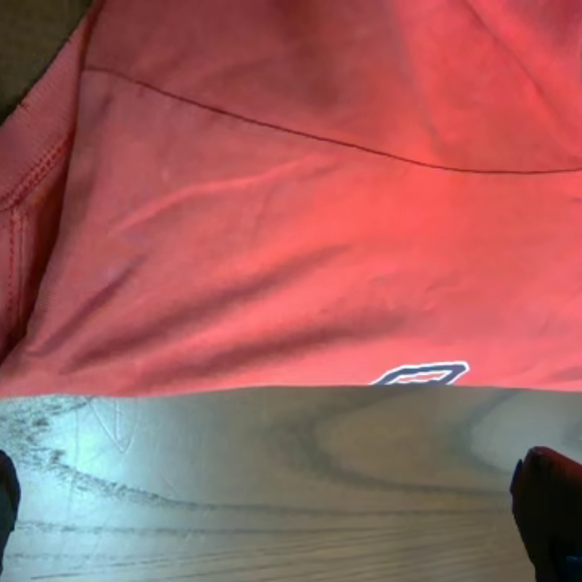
Query: How far are you from the sleeve hem at (5, 168)? Measure from the fingertips.
Result: It's 4.6 in.
